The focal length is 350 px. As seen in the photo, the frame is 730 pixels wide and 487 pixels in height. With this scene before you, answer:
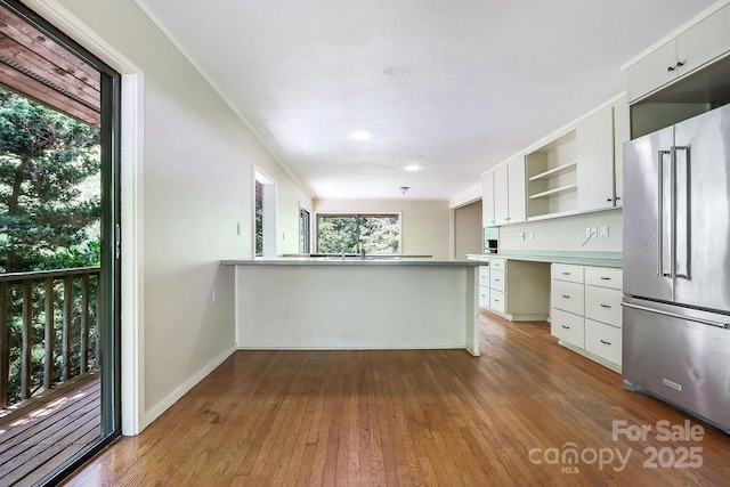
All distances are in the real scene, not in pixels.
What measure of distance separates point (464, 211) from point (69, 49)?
8.91 meters

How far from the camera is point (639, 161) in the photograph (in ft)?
7.90

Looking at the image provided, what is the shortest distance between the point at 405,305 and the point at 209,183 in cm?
217

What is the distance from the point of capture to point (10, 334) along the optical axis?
1843 millimetres

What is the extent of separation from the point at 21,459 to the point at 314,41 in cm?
279

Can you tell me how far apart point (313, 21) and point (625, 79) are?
7.79 ft

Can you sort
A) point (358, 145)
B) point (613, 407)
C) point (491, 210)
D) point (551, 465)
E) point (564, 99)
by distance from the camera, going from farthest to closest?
point (491, 210)
point (358, 145)
point (564, 99)
point (613, 407)
point (551, 465)

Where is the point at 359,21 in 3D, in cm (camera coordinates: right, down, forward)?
(-3, -131, 205)

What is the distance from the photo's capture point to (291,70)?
2.61 metres

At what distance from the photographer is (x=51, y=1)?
1.41 m

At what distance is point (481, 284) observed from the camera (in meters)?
5.84

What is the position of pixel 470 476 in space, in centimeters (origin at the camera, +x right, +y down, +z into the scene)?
(48, 105, 158)

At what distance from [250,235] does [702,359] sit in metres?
3.92

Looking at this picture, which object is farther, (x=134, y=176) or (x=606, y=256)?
(x=606, y=256)

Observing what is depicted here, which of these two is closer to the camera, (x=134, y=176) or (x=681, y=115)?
(x=134, y=176)

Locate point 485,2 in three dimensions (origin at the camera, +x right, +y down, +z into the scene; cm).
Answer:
(66, -132, 191)

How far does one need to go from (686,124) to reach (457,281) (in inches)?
83.0

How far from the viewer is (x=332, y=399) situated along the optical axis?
237cm

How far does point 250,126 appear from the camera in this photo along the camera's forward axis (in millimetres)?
3848

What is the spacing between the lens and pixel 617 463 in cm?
169

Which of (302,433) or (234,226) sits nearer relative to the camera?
(302,433)

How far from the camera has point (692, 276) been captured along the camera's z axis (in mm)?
2045

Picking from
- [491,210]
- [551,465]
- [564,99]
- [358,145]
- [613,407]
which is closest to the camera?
[551,465]
